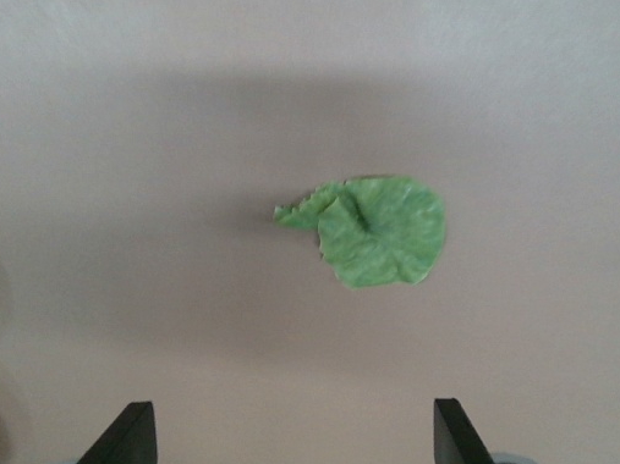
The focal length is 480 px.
Q1. From the fingertips, how far forward (along the gripper axis) is the lettuce near (385, 232)? Round it.
A1. 10 inches.

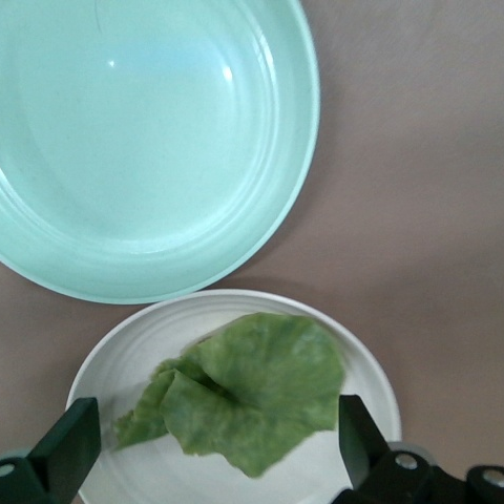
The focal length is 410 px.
Q2. From the fingertips, how far forward (along the gripper axis) is the green plate near (109, 138)? Round it.
A2. 2 inches.

